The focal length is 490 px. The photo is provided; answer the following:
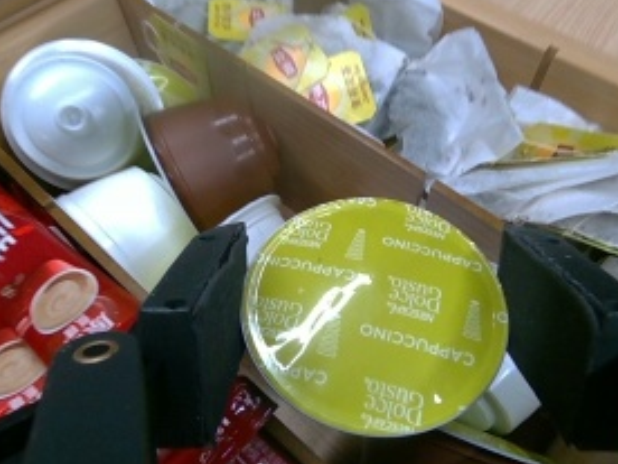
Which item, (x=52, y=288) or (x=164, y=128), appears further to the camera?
(x=164, y=128)

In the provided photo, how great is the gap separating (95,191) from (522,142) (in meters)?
0.125

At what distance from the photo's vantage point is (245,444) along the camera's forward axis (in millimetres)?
94

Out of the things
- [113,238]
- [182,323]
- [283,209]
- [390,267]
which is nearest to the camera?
[182,323]

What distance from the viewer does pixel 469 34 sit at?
158mm

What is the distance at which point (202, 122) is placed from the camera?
147 mm

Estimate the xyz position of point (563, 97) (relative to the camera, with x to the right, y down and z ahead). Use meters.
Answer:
(0.083, -0.044, 0.156)

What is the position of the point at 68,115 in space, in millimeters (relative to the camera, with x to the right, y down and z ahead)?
(-72, -35, 147)

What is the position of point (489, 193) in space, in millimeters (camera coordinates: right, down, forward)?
(49, -10, 132)

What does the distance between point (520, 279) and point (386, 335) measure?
1.03 inches

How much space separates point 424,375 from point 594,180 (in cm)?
8.2

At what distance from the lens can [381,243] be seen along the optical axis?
0.091 metres

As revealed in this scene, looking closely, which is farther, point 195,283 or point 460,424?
point 460,424

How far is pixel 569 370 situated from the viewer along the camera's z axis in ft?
0.224

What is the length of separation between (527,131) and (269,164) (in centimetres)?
7.8

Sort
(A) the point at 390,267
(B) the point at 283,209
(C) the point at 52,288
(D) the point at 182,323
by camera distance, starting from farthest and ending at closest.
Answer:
1. (B) the point at 283,209
2. (C) the point at 52,288
3. (A) the point at 390,267
4. (D) the point at 182,323

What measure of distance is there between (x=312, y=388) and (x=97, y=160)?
113 millimetres

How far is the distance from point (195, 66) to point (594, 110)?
134 millimetres

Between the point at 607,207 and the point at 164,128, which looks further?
the point at 164,128

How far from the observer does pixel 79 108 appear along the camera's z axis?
147 mm

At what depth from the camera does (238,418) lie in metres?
0.093

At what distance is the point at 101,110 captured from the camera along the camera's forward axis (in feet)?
0.492

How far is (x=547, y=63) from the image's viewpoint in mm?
157
